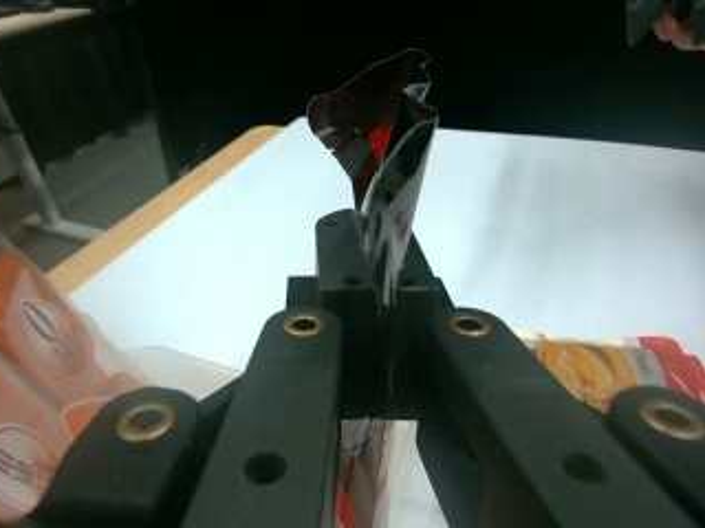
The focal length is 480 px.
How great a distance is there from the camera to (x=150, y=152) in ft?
7.435

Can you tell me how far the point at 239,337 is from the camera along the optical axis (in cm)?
34.2

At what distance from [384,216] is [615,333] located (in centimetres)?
30.9

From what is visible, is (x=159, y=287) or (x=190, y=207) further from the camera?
(x=190, y=207)

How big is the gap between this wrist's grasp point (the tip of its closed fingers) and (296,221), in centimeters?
36.6

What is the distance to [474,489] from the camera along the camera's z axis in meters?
0.066

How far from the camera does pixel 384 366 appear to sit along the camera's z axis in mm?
86

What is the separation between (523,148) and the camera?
58.0cm

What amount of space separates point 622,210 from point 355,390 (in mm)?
456

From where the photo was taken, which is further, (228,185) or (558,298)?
(228,185)

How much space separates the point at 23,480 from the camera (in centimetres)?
12.1

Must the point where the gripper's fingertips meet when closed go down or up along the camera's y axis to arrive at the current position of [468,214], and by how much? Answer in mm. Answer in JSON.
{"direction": "up", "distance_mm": 43}

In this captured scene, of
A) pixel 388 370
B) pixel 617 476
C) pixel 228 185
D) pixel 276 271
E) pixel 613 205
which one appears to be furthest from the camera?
pixel 228 185

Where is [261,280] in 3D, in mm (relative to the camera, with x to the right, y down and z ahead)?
(-76, 14, 395)

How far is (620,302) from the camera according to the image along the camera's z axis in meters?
0.359

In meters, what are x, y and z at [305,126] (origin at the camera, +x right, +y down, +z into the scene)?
(-0.067, -0.193, 0.668)

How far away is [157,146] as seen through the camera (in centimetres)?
232.1

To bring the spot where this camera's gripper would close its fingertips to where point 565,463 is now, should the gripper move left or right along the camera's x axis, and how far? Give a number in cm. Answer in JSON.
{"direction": "right", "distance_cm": 2.4}

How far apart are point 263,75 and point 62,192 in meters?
1.192

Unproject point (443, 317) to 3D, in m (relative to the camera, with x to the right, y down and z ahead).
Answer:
(0.015, 0.009, 0.081)

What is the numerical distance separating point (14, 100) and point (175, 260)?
2102mm

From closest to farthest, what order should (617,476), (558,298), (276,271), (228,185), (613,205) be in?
1. (617,476)
2. (558,298)
3. (276,271)
4. (613,205)
5. (228,185)

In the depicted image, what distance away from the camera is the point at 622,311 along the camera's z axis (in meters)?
0.350

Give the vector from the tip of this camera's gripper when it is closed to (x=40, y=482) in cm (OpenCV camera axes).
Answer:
(-8.5, 6.5, 1.8)

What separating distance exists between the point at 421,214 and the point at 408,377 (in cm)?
39.1

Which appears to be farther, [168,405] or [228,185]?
[228,185]

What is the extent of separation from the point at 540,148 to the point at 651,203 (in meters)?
0.149
